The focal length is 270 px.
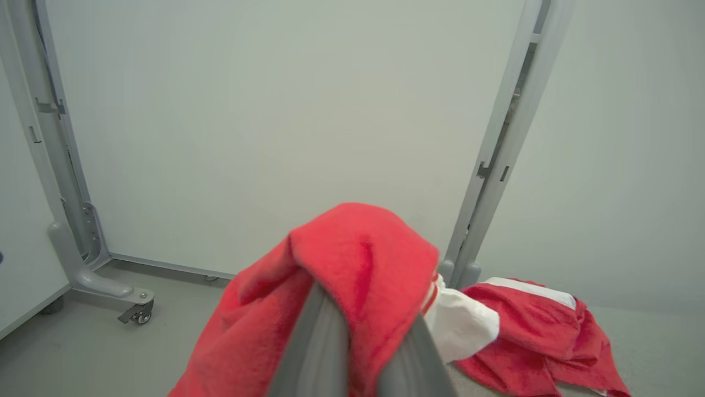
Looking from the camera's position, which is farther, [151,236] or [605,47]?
[151,236]

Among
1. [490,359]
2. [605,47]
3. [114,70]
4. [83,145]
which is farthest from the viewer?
[83,145]

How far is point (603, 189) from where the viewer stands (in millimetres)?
600

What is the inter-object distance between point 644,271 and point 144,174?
131.9cm

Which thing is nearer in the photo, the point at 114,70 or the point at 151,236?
the point at 114,70

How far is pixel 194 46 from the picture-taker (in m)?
0.545

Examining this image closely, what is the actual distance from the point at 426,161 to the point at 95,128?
0.800 meters

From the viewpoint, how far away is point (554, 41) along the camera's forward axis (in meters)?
0.501

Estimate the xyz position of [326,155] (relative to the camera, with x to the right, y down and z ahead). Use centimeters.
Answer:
(-5.9, -9.5, 62.1)

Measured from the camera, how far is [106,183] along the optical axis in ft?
2.258

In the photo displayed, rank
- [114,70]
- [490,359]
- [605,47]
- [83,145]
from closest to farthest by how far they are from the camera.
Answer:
[490,359]
[605,47]
[114,70]
[83,145]

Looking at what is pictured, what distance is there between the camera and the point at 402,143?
599mm

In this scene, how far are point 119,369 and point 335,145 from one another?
69.6 centimetres

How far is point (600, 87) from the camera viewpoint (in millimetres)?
522

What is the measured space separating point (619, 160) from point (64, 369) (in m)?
1.308

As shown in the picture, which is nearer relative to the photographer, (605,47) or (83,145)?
(605,47)

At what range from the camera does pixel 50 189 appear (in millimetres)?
573

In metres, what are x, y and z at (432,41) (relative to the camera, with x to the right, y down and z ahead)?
(0.155, -0.302, 0.518)

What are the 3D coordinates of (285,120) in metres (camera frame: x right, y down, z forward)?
(-0.148, -0.170, 0.596)

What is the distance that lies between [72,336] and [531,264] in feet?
3.815

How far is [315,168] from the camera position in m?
0.635

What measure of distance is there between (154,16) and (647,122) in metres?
1.045

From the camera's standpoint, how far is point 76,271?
2.099ft
